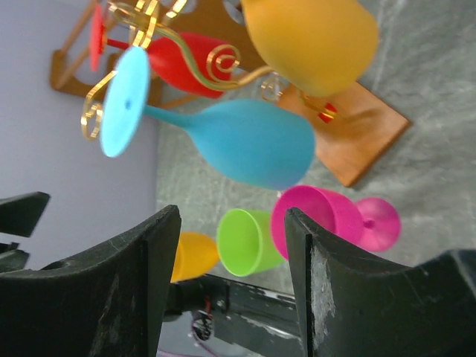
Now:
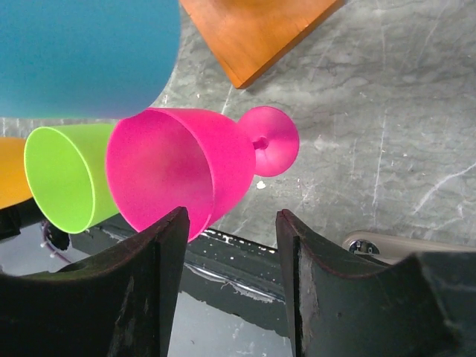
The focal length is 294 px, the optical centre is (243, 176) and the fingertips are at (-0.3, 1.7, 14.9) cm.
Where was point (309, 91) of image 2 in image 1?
[400, 182]
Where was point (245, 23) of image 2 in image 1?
[347, 146]
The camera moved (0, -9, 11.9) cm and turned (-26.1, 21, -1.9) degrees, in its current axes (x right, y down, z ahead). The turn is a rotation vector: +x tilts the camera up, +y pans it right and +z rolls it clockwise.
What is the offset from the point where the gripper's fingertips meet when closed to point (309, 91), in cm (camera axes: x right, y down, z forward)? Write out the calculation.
Same point in image 1: (400, 182)
Lens distortion: small
Corrected for the turn = (400, 182) rotated by (26.1, -21, 1.9) degrees = (288, 49)
Parallax in y = 49 − 91 = -42 px
Pixels from centre = 49 − 176 = -127 px
Depth = (focal length × move down − pixels from centre × move ahead) / parallax = (294 × (-9) − (-127) × 11.9) / (-42) = (-2646 − (-1511.3)) / (-42) = -1134.7 / (-42) = 27.0 cm
Right of the camera = (x − centre x) × depth / focal length = (309 − 243) × 27.0 / 294 = 6.1 cm
Down from the camera = (y − centre y) × depth / focal length = (91 − 176) × 27.0 / 294 = -7.8 cm
From the fingertips = (right, down, depth) − fingertips = (6.1, -7.8, 27.0) − (-0.3, 1.7, 14.9) = (6.4, -9.5, 12.1) cm
Between the fingers? no
